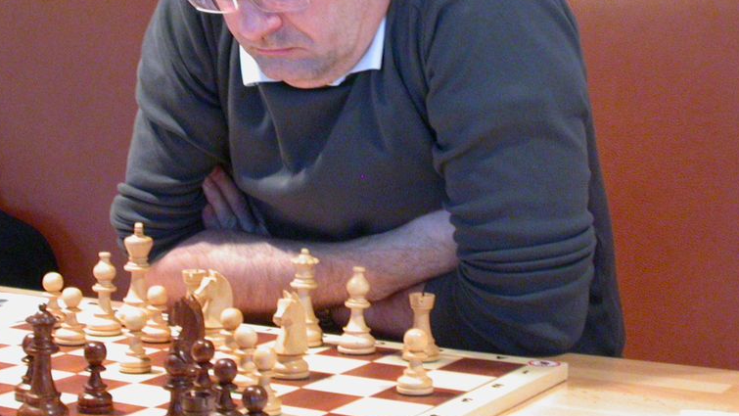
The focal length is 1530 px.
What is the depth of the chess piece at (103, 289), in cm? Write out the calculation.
Edge pixels: (101, 251), (103, 337)
Actual span ≈ 7.5 cm
Span in the image = sqrt((103 - 101)^2 + (337 - 251)^2) = 86 px
Distance = focal length * actual span / span in the image = 1530 * 7.5 / 86 = 133.4 cm
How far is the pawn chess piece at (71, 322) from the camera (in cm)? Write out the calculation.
Edge pixels: (66, 287), (71, 346)
Actual span ≈ 5.1 cm
Span in the image = sqrt((71 - 66)^2 + (346 - 287)^2) = 59 px
Distance = focal length * actual span / span in the image = 1530 * 5.1 / 59 = 132.3 cm
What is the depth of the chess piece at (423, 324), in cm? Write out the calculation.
Edge pixels: (421, 290), (427, 362)
Actual span ≈ 6.0 cm
Span in the image = sqrt((427 - 421)^2 + (362 - 290)^2) = 72 px
Distance = focal length * actual span / span in the image = 1530 * 6.0 / 72 = 127.5 cm
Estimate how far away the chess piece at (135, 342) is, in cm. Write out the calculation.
Edge pixels: (135, 307), (135, 374)
Actual span ≈ 5.4 cm
Span in the image = 374 - 307 = 67 px
Distance = focal length * actual span / span in the image = 1530 * 5.4 / 67 = 123.3 cm
